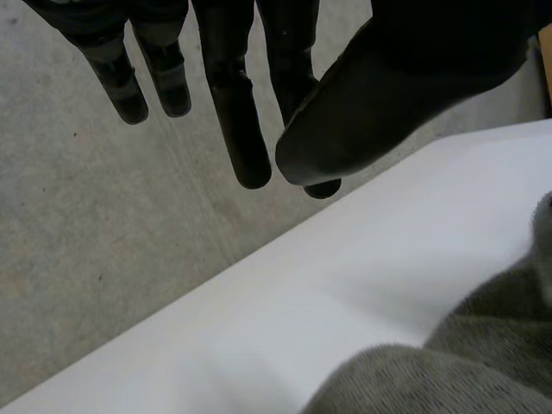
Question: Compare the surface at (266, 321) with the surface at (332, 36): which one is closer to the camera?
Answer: surface at (266, 321)

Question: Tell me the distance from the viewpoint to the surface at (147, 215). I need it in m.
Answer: 0.578

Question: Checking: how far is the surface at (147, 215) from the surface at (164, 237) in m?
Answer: 0.048

